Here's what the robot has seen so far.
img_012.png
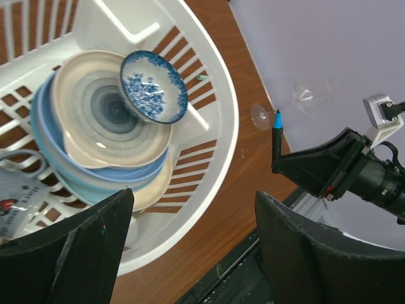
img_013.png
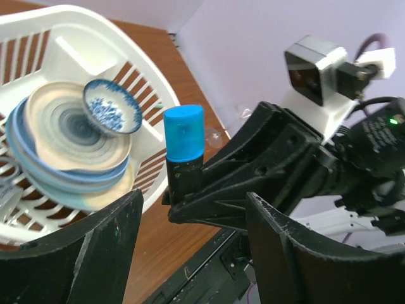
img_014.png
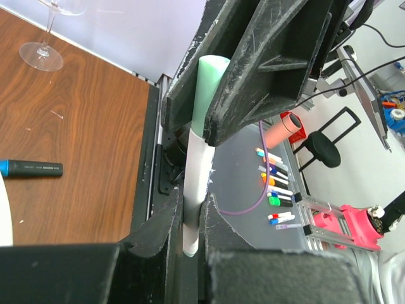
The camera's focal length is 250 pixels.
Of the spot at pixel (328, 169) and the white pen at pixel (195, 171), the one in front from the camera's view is the white pen at pixel (195, 171).
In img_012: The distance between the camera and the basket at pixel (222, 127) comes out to 0.41 meters.
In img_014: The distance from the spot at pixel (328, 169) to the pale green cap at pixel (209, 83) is 2.53 meters.
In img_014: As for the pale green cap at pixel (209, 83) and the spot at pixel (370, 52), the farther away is the spot at pixel (370, 52).
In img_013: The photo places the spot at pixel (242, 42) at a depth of 0.86 meters.
